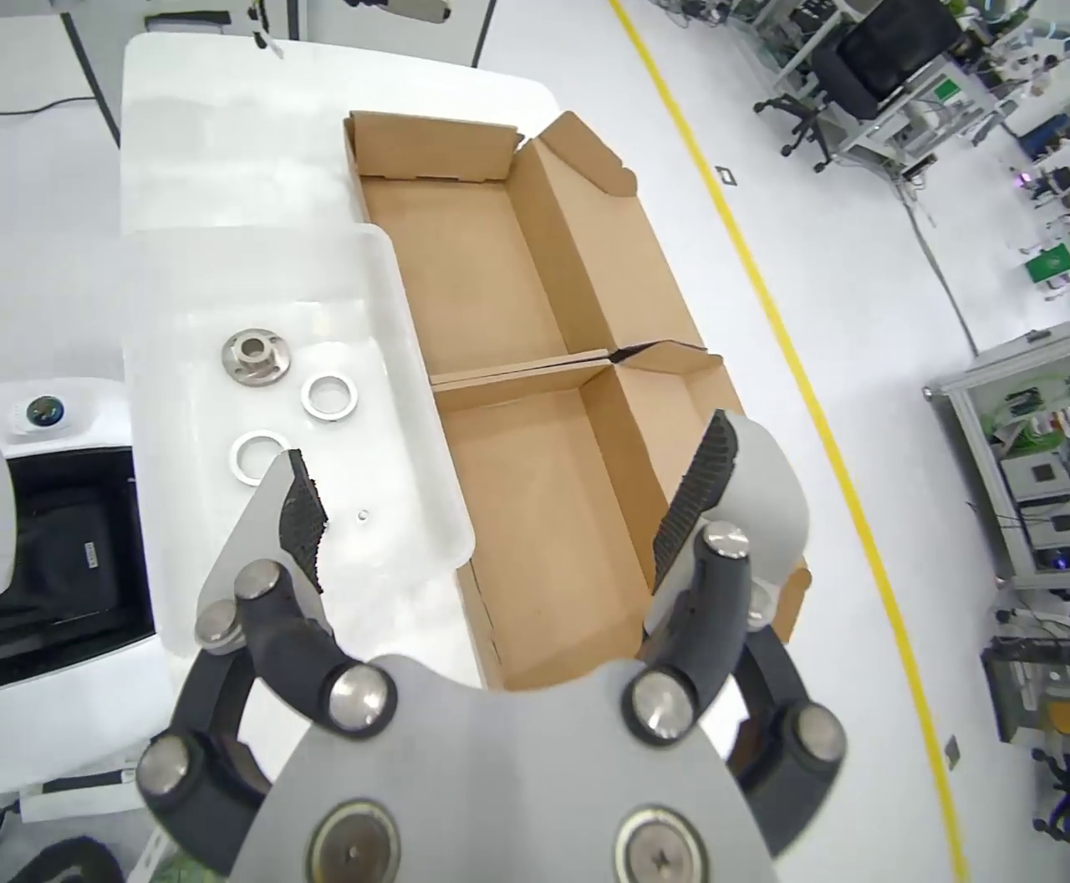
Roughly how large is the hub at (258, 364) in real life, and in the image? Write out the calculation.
True size: about 5.2 cm
Opposite edges: (242, 331), (269, 385)
Size in the image = sqrt((269 - 242)^2 + (385 - 331)^2) = 60 px
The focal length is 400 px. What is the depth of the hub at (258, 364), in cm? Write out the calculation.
Depth = focal length * true size / size in the image = 400 * 5.2 / 60 = 34.7 cm
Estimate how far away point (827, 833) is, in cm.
122.0
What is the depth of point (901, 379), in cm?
216.4
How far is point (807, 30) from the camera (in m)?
2.828
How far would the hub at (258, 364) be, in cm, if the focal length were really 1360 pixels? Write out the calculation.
Depth = focal length * true size / size in the image = 1360 * 5.2 / 60 = 117.9 cm
